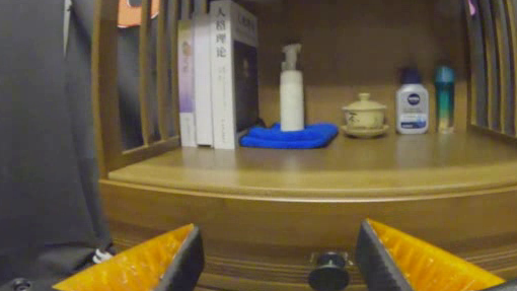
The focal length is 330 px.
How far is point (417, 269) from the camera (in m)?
0.098
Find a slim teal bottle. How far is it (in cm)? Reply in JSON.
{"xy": [445, 76], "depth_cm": 54.7}
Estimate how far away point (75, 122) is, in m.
0.967
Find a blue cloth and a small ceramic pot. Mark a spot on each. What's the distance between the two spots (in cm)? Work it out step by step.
Blue cloth: at (314, 137), depth ≈ 49.3 cm
Small ceramic pot: at (364, 112), depth ≈ 53.7 cm
Gap across the image ≈ 9.8 cm
Depth gap = 53.7 − 49.3 = 4.4 cm
Straight-line distance = √(gap across the image² + depth gap²) = √(9.8² + 4.4²) = 10.7 cm
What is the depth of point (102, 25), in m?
0.336
